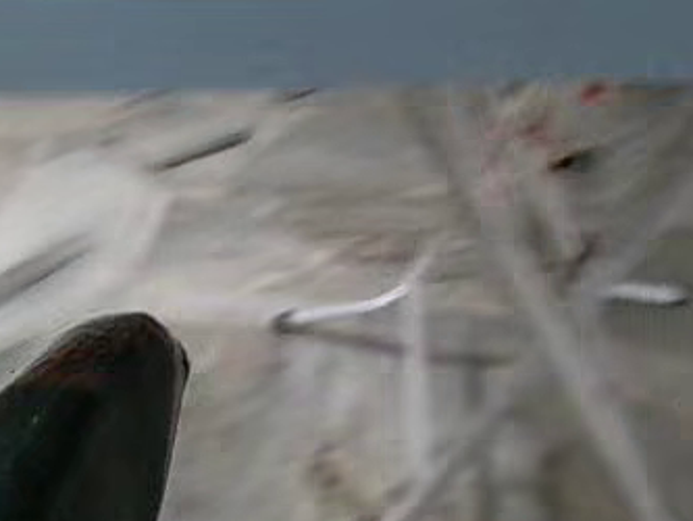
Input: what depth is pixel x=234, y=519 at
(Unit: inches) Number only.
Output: 39.0
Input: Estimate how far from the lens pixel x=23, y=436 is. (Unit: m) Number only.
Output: 0.067
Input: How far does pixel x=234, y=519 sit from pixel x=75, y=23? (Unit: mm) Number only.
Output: 798
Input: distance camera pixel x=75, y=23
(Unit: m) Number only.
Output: 0.294
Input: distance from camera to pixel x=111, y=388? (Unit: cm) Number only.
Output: 8.0
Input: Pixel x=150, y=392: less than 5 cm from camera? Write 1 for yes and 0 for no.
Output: 0
